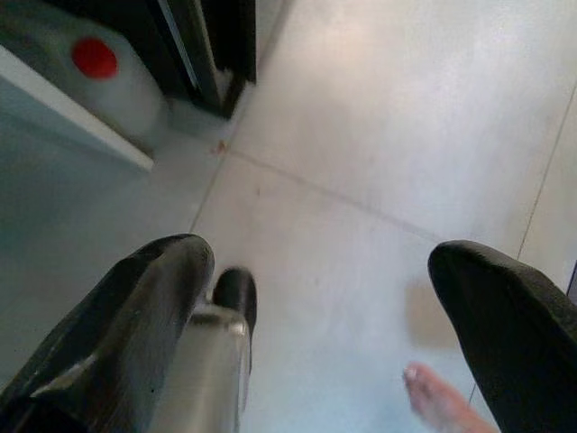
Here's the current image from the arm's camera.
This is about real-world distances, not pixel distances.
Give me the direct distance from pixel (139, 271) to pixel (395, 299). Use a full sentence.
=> The Euclidean distance from pixel (139, 271) to pixel (395, 299) measures 633 mm.
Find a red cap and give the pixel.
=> (99, 69)
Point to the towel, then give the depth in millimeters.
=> I can't see the towel here.
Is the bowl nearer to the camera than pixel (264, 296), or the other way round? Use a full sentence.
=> The camera can't see the bowl from here.
